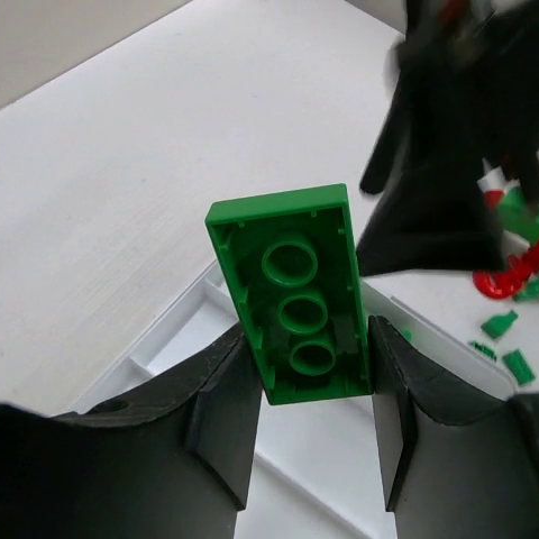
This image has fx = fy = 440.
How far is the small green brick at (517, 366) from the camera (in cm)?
40.1
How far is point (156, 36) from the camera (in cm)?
52.9
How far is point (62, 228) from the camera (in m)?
0.387
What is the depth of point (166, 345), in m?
0.351
